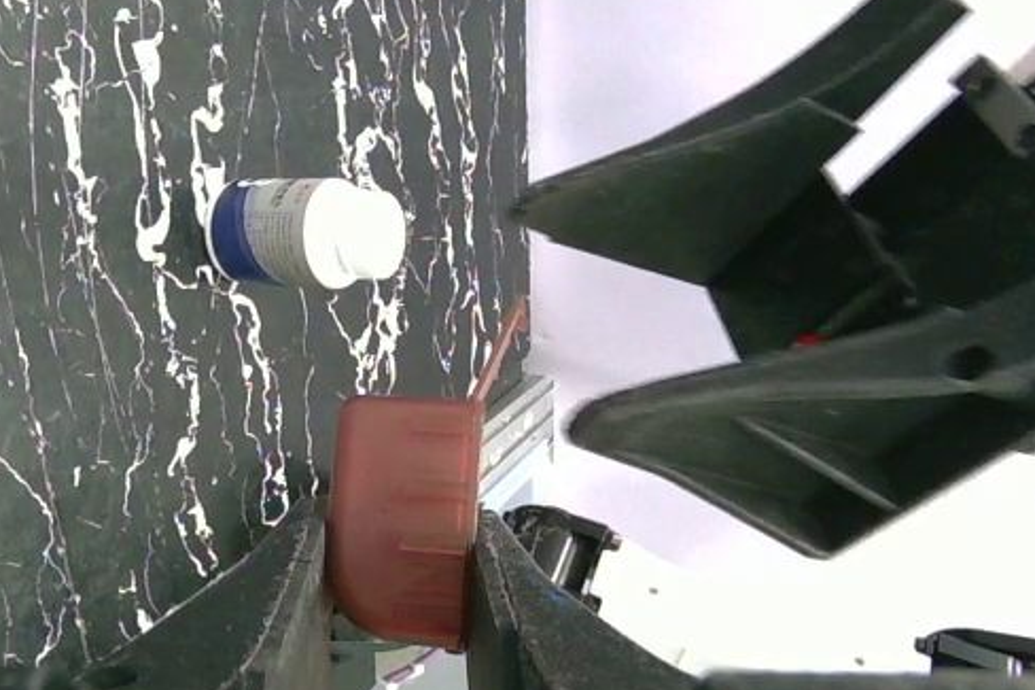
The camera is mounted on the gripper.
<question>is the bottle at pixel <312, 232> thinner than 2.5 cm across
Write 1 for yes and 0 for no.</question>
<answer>0</answer>
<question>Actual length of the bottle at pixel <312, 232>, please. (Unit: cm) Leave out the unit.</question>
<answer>9.5</answer>
